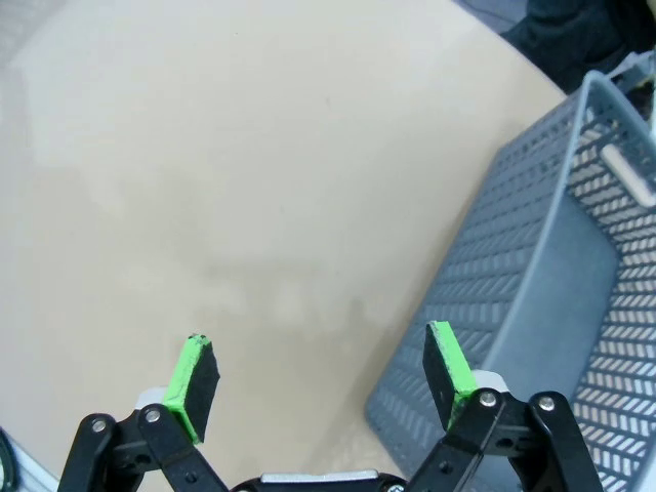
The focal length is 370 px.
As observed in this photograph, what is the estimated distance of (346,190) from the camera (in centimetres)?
28.1

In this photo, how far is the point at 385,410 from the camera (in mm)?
233

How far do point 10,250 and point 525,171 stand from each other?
0.404 m

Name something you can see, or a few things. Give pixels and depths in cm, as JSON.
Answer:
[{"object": "basket", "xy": [532, 257], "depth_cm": 17.5}]

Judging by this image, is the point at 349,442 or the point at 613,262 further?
the point at 613,262

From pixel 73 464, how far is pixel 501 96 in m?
0.409

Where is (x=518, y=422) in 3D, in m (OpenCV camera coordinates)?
(0.052, 0.046, 0.086)

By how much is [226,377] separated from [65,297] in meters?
0.139

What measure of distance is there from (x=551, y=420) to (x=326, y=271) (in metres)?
0.205

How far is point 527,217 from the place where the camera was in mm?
201

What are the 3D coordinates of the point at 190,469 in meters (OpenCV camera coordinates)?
(-0.031, 0.048, 0.070)

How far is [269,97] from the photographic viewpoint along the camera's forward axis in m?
0.277

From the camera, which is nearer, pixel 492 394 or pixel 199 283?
pixel 492 394

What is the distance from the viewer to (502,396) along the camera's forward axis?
9.0 cm

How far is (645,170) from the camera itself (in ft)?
0.753

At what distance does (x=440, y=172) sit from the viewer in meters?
0.299

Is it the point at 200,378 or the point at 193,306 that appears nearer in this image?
the point at 200,378

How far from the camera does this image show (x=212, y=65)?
0.271 meters
